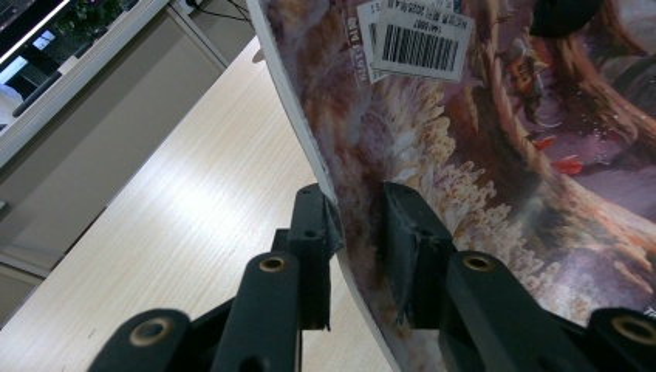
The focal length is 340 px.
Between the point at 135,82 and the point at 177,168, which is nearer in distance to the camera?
the point at 177,168

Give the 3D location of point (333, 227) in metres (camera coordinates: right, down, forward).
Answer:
(0.001, 0.010, 0.084)

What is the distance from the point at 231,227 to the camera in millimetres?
263

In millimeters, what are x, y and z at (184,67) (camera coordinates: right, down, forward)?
(-597, -496, 1395)

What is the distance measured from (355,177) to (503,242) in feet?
0.222

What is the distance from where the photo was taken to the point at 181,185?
359 millimetres

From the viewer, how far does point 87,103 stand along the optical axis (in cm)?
123.8

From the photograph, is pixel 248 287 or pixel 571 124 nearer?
pixel 248 287

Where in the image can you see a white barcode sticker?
(418, 41)

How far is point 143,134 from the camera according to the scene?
1363 millimetres

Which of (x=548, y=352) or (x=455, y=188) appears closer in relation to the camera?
(x=548, y=352)

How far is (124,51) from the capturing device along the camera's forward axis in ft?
4.156

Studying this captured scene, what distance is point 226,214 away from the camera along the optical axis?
0.909 ft

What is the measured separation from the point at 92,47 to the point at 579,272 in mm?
1465

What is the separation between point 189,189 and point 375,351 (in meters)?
0.262

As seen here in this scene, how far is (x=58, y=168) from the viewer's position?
48.32 inches

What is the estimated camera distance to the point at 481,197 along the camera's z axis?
140 millimetres

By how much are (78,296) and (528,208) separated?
407 mm
